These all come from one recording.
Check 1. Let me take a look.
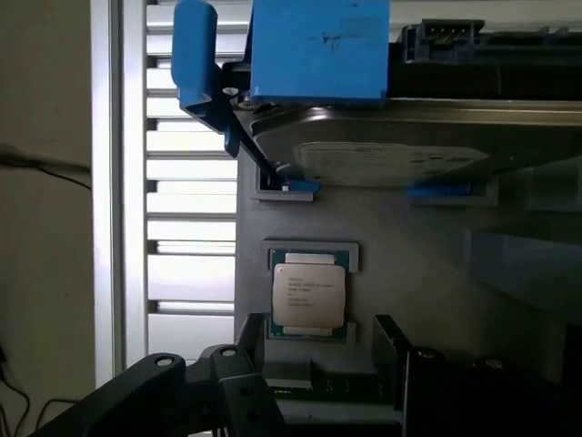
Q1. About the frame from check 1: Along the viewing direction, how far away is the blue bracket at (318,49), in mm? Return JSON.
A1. {"result_mm": 66}

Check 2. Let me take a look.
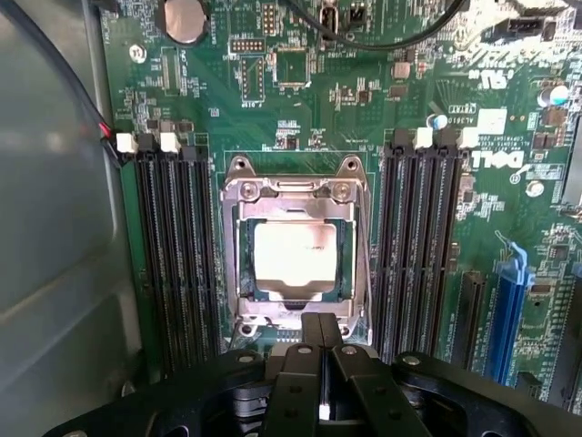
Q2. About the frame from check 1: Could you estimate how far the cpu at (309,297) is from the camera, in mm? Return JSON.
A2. {"result_mm": 209}

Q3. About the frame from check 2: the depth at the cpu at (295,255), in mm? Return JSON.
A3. {"result_mm": 185}

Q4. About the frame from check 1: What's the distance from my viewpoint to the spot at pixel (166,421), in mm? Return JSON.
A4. {"result_mm": 92}

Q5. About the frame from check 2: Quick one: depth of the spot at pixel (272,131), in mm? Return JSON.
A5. {"result_mm": 176}

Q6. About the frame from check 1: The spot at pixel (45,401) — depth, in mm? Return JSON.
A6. {"result_mm": 1135}

